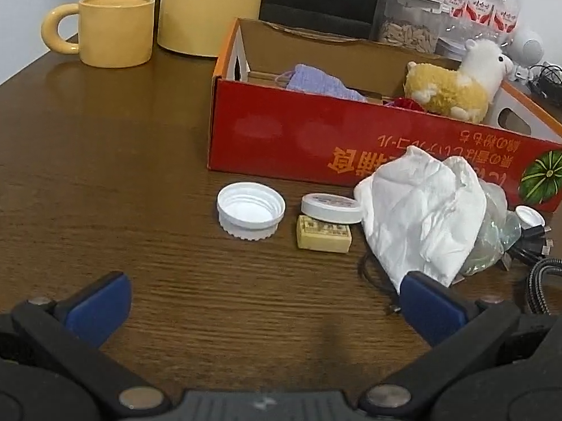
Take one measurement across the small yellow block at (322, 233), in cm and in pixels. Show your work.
Actual size ≈ 3.3 cm
Edge pixels: (296, 231), (351, 237)
Size in the image = √((351 − 296)² + (237 − 231)²) = 55 px
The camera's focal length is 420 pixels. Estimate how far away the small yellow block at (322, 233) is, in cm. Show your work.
Depth = focal length × actual size ÷ size in the image = 420 × 3.3 ÷ 55 = 25.2 cm
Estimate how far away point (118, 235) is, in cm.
23.7
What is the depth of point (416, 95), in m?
0.455
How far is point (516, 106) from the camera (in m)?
0.413
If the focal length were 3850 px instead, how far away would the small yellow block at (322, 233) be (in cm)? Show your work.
Depth = focal length × actual size ÷ size in the image = 3850 × 3.3 ÷ 55 = 231.0 cm
